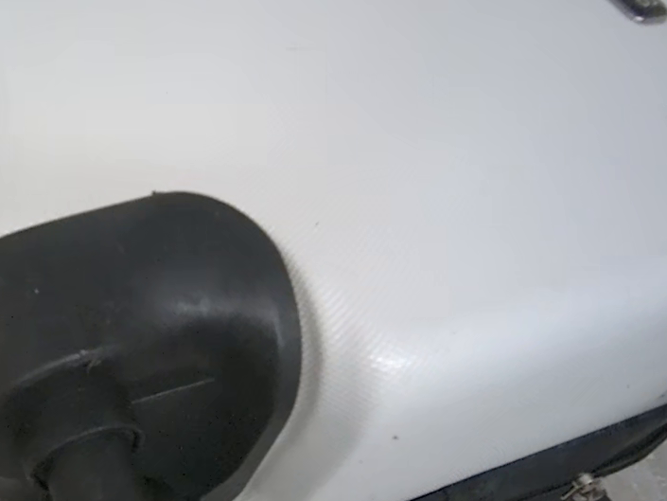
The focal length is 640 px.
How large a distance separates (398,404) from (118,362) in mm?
61

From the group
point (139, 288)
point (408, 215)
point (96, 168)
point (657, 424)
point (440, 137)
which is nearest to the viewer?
point (139, 288)

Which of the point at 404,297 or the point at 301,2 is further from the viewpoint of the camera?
the point at 301,2

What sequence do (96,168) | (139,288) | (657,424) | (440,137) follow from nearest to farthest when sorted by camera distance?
1. (139,288)
2. (96,168)
3. (440,137)
4. (657,424)

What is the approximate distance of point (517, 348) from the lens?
157mm

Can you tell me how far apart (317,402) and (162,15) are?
0.338 ft

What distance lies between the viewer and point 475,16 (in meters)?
0.222

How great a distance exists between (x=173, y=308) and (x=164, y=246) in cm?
1.2

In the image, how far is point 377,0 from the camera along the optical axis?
213mm

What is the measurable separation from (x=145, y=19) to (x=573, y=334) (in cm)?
12.3

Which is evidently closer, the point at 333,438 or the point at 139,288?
the point at 139,288

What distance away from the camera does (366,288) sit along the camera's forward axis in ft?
0.472

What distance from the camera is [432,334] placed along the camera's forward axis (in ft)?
0.471

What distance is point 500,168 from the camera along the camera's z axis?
18.2cm

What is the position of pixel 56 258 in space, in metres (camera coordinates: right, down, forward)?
(-0.049, 0.000, 0.111)

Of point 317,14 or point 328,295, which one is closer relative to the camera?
point 328,295

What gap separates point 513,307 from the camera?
156mm

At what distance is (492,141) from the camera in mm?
188

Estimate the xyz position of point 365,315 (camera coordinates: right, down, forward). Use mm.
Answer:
(6, 13, 140)

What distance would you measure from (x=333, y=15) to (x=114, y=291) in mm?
114

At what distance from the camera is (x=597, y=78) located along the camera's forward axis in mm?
219

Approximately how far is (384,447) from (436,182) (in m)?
0.058

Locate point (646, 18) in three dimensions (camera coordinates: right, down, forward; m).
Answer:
(0.080, -0.057, 0.245)
